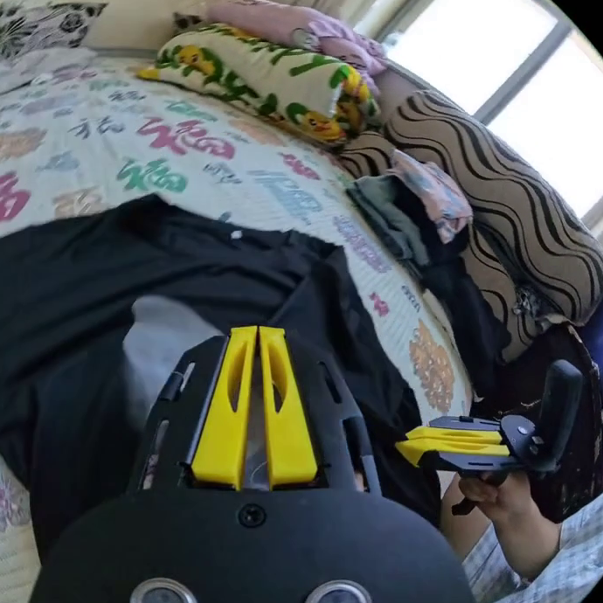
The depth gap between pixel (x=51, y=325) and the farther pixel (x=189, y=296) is 9.2 cm.
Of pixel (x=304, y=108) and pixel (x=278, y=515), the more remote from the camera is pixel (x=304, y=108).
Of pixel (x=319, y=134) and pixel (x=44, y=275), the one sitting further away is pixel (x=319, y=134).
